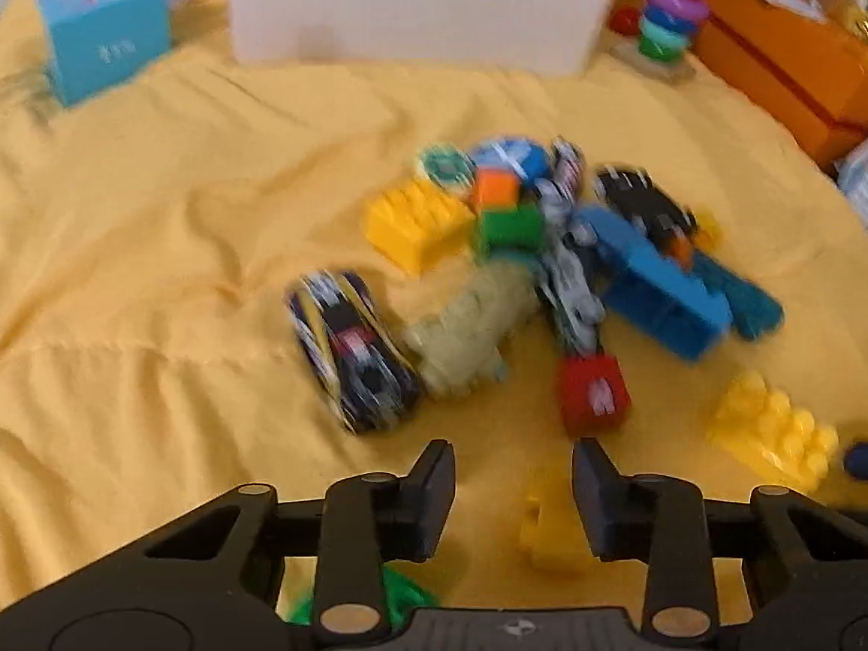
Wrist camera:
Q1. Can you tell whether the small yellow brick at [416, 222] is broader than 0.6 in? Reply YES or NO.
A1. YES

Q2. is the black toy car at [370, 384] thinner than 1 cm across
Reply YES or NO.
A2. NO

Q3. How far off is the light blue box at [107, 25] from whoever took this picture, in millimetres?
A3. The light blue box at [107, 25] sits about 235 mm away.

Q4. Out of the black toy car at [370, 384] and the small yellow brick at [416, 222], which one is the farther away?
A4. The small yellow brick is farther.

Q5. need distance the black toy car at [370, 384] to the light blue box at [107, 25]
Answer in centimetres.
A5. 29.0 cm or so.

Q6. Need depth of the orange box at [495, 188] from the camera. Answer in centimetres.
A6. 22.6 cm or so.

